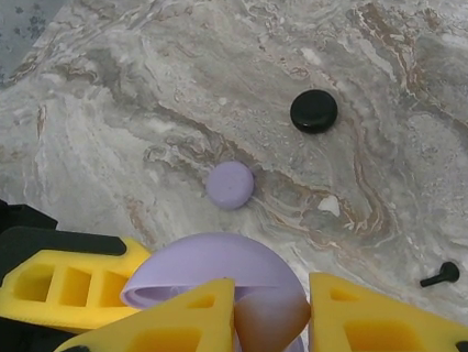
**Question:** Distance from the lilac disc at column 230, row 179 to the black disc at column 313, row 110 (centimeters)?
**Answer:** 11.0 centimeters

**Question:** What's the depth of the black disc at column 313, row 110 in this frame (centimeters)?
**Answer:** 43.8 centimeters

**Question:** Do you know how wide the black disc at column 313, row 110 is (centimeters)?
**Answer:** 4.7 centimeters

